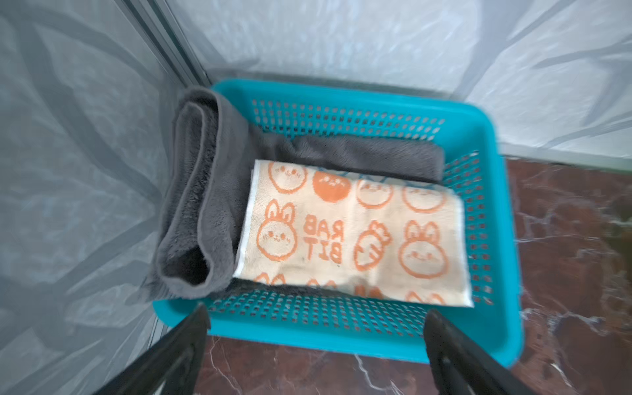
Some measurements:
### Point (91,313) and the dark grey towel at (201,205): which one is nearer to the camera?
The dark grey towel at (201,205)

### If I'm looking through this camera, how far away is point (476,36)?
~0.244m

### Which is farther from the spot the photo was taken from, point (262,125) or point (427,323)?
Point (262,125)

### What's the depth of point (294,127) in this frame?
~0.319m

### Judge whether point (180,122) lies more than 0.1m away from the camera.
Yes

### What's the straight distance from point (294,127) over to the dark grey towel at (201,205)?
~0.172m

### What is the direct line distance between point (73,203) and point (91,313)?
~0.121m

